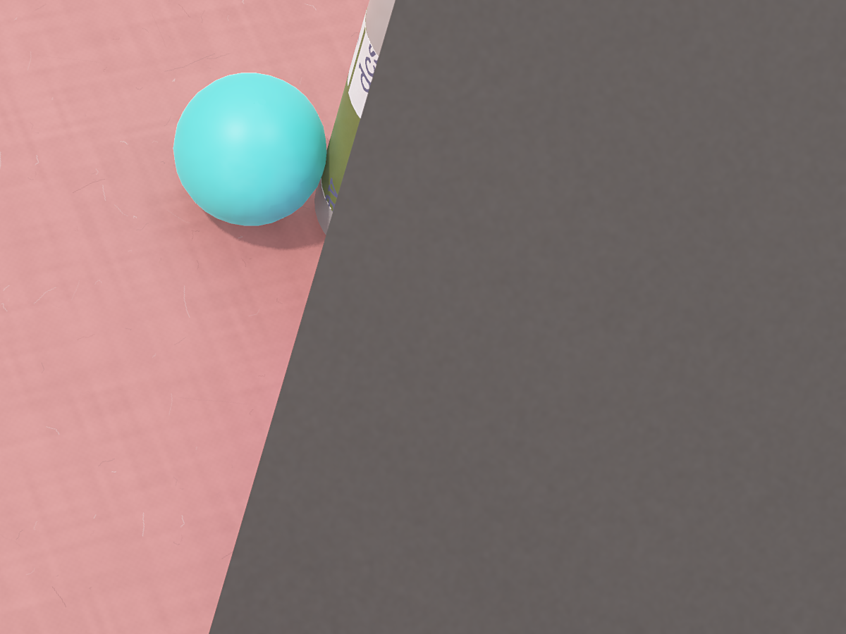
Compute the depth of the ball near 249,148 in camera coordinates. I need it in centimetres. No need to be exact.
97
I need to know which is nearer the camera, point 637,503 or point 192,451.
point 637,503
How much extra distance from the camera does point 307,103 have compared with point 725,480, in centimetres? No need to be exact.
46
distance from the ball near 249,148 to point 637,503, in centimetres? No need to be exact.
45
